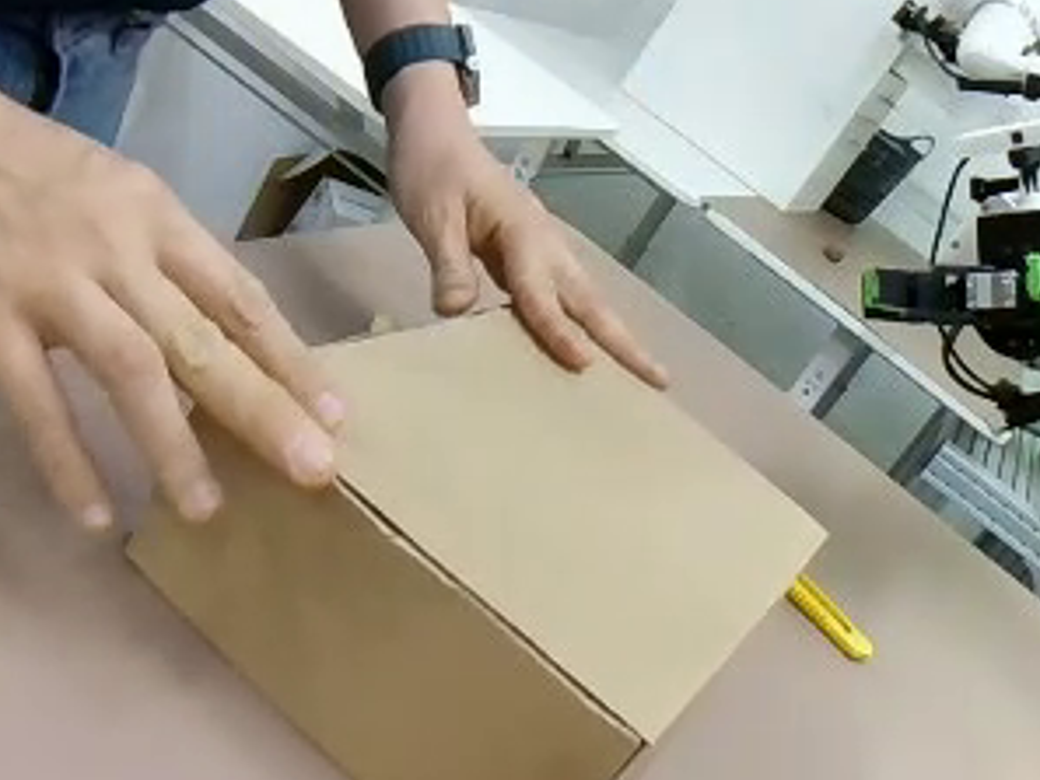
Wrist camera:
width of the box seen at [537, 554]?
13.7 cm

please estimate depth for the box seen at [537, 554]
40.6 cm

